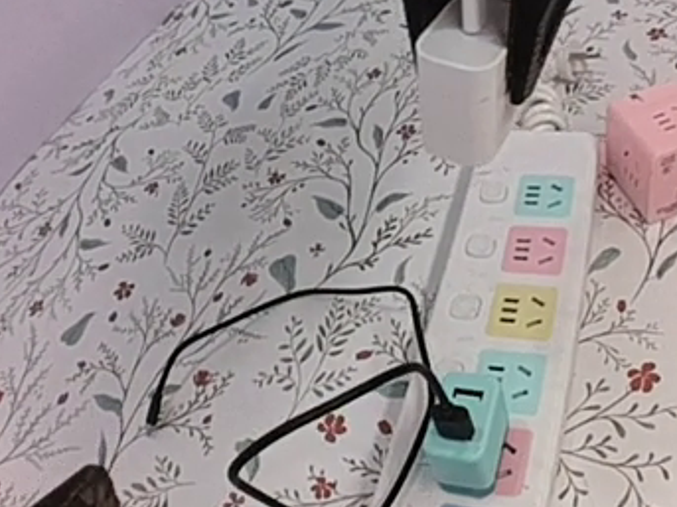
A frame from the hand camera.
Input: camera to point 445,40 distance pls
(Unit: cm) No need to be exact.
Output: It's roughly 20 cm from the lens.
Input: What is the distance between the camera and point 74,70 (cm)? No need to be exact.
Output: Close to 66 cm.
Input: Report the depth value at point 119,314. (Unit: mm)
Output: It's roughly 462 mm from the lens.
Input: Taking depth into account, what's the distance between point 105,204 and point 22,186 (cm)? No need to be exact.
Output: Estimated: 13 cm.
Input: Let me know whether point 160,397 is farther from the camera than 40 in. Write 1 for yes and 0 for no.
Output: 0
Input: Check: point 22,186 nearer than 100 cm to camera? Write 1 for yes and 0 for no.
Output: 1
